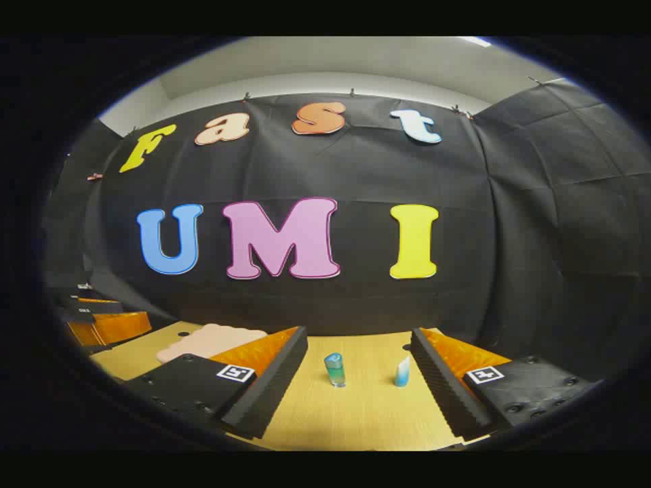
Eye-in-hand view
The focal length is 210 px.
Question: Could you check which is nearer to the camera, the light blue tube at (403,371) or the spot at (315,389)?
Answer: The light blue tube at (403,371) is closest.

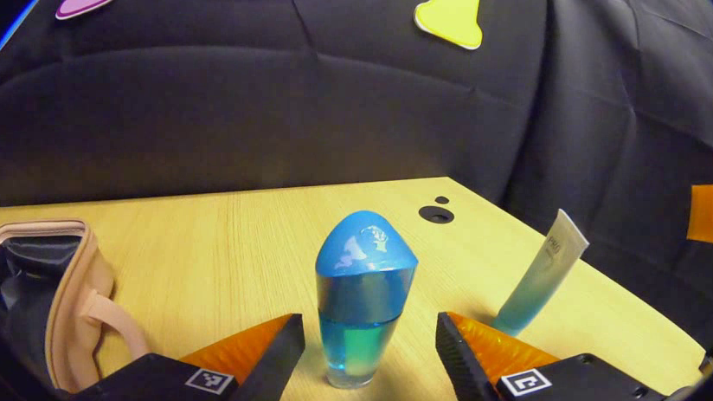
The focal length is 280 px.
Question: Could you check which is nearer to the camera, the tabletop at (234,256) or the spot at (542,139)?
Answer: The tabletop at (234,256) is closest.

